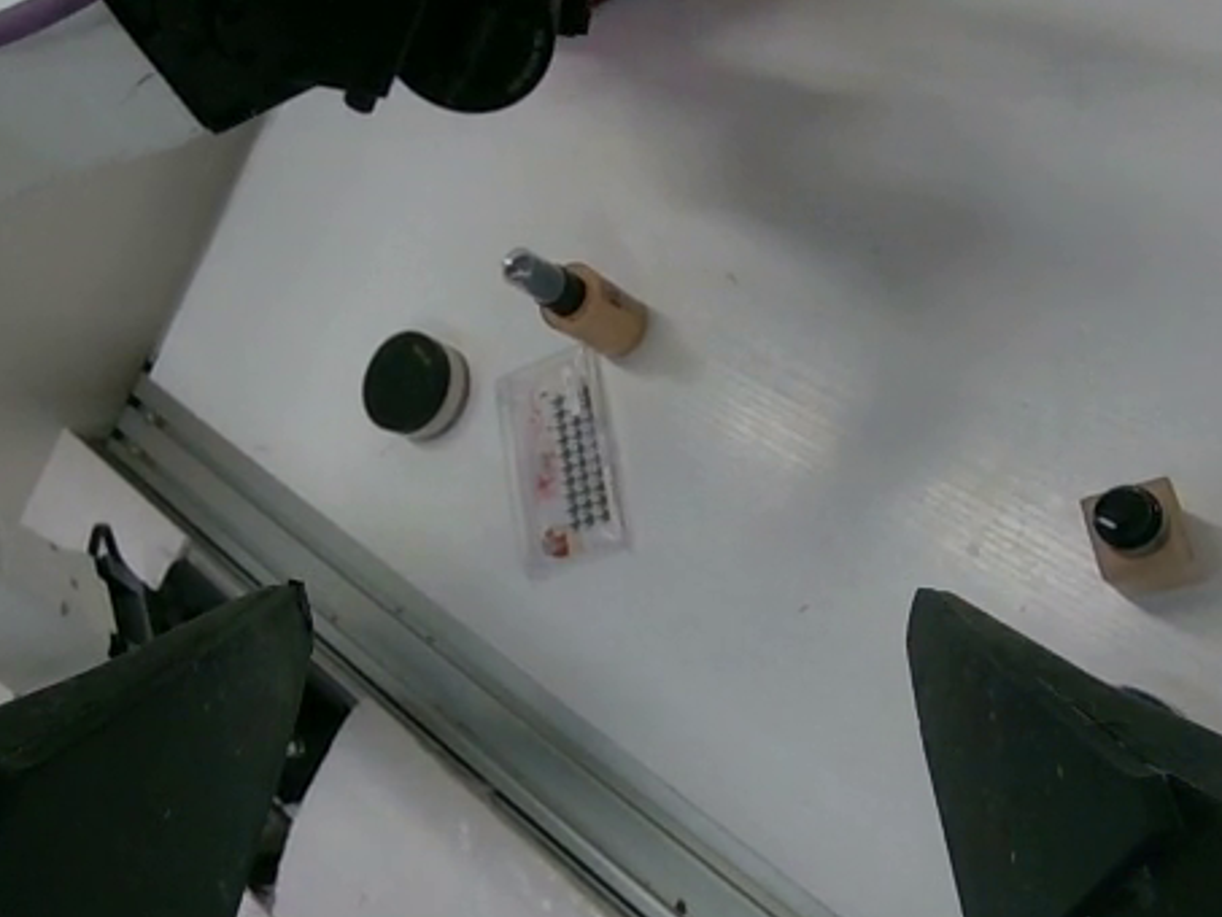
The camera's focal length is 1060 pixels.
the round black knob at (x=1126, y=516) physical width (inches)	0.9
